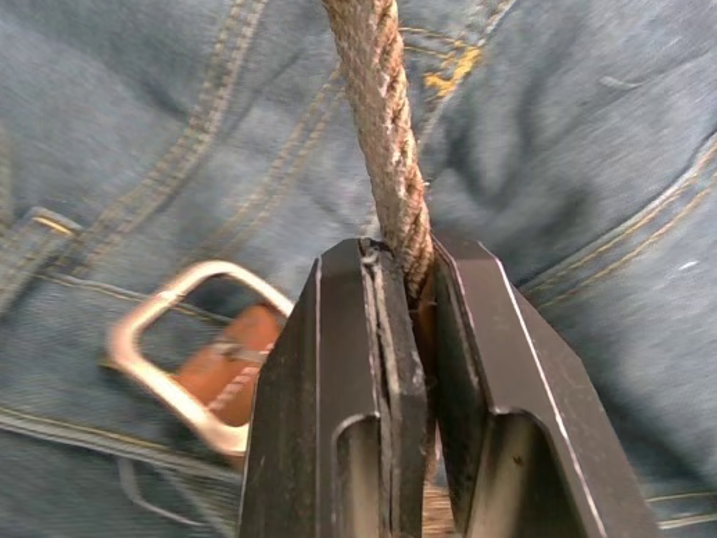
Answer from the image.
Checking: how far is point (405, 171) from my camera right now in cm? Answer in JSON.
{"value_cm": 7.4}
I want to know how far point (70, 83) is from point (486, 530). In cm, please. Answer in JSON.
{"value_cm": 16.9}
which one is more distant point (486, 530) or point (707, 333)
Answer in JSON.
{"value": "point (707, 333)"}
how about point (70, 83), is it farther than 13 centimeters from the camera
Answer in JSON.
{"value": true}
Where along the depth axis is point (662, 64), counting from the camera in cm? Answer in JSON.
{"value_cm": 17.0}
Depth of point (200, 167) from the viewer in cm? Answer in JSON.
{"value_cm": 17.2}
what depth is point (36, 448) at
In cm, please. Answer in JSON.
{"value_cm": 14.6}
